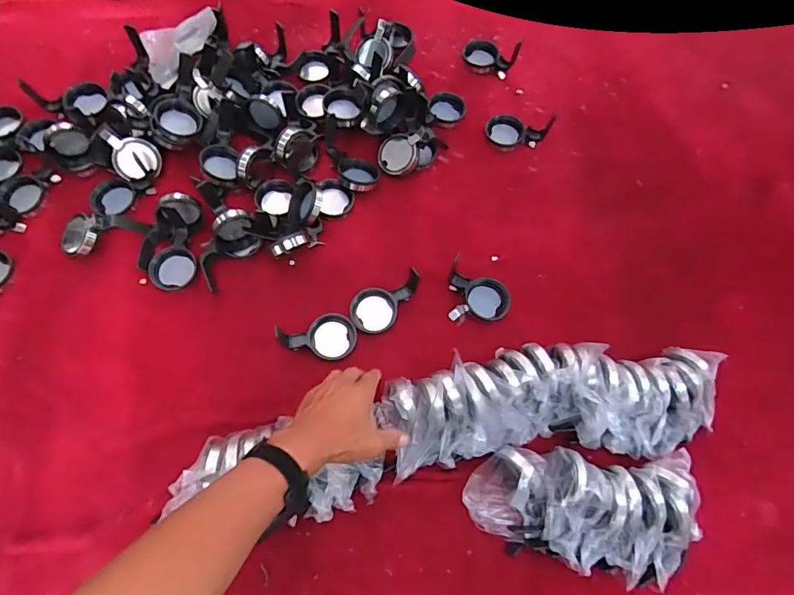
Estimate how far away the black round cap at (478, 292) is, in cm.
69.3
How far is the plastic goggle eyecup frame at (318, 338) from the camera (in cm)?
68.4
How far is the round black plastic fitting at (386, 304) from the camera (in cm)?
69.0
